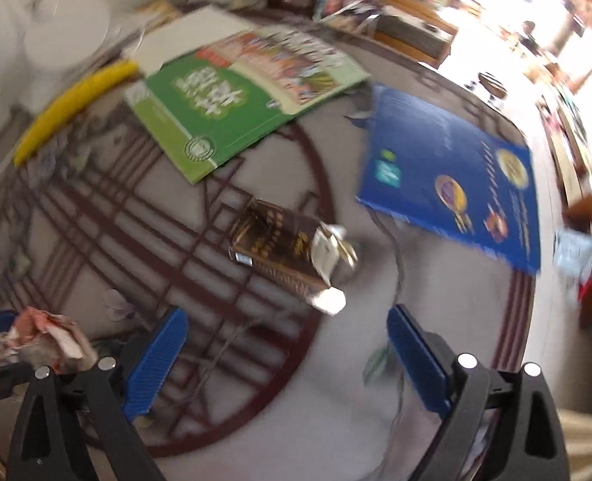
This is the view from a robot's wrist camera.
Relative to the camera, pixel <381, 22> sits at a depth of 1170 mm.
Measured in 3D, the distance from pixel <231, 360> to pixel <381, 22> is 1862 mm.
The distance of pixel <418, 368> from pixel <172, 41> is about 461 mm.
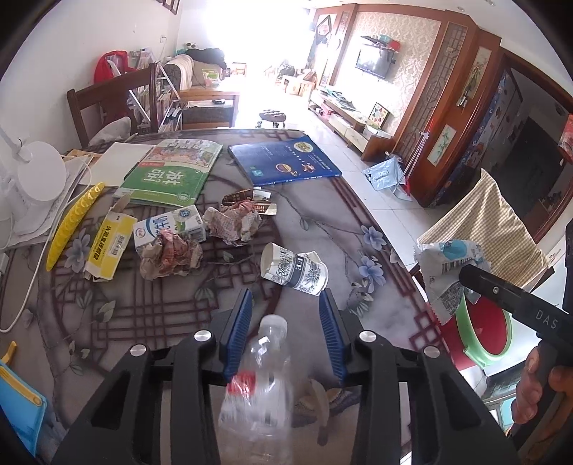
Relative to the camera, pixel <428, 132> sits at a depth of 1637 mm.
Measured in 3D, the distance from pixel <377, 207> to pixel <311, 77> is 3548 mm.
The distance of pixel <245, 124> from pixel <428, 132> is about 2086 mm.
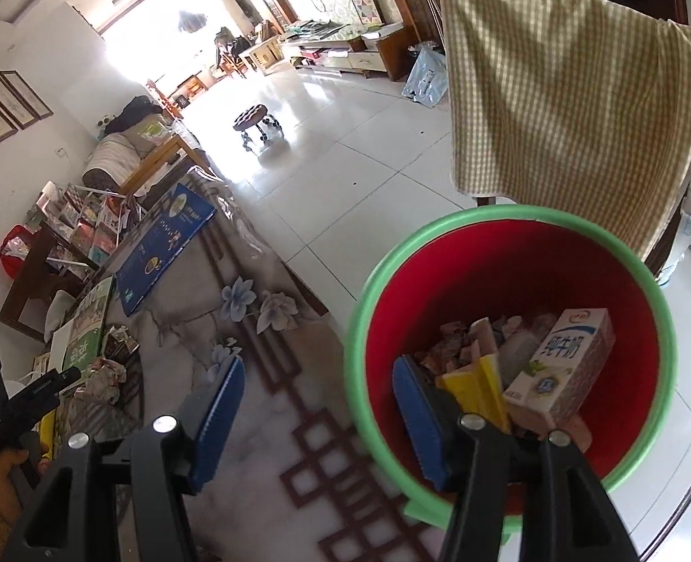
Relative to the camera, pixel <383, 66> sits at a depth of 2002 mm.
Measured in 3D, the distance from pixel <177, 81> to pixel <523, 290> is 5522 mm.
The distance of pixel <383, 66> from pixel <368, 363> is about 2491 mm.
